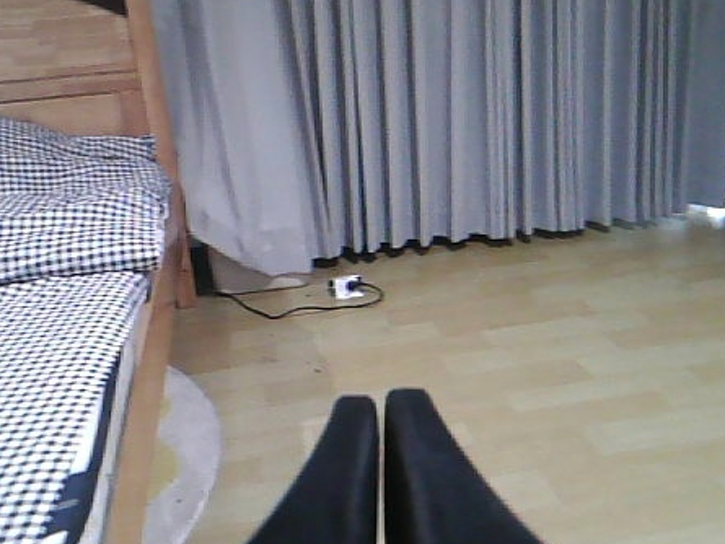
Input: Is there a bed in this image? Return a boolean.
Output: True
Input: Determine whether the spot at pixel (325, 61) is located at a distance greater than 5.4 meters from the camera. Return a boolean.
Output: False
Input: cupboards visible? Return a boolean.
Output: False
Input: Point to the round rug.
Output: (186, 463)
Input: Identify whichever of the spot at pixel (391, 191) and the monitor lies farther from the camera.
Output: Not in view
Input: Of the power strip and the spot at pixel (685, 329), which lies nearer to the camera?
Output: The spot at pixel (685, 329)
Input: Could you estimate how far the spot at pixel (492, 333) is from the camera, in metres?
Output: 2.20 meters
